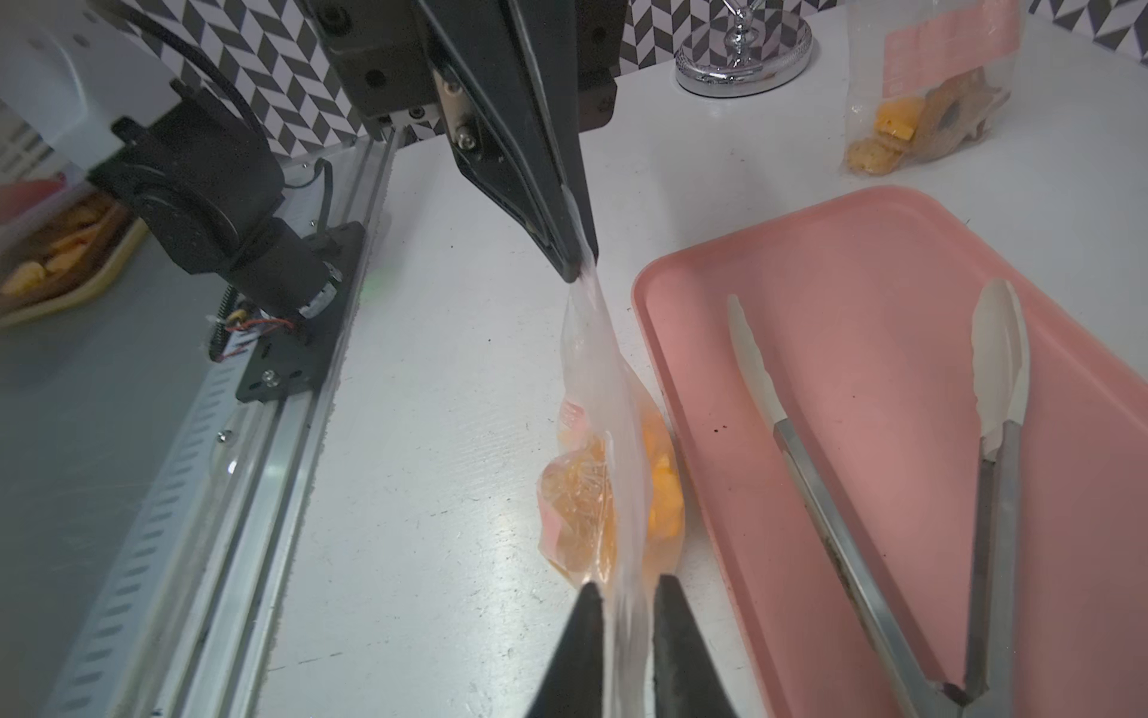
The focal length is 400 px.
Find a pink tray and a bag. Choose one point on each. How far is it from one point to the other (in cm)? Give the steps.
Pink tray: at (858, 277), depth ≈ 28.3 cm
Bag: at (930, 53), depth ≈ 29.0 cm
Offset in the image plane ≈ 16.3 cm
Depth offset = 29.0 − 28.3 = 0.7 cm
Total distance = √(offset in the image plane² + depth offset²) = √(16.3² + 0.7²) = 16.3 cm
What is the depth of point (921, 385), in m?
0.232
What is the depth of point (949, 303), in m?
0.260
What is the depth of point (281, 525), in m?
0.252
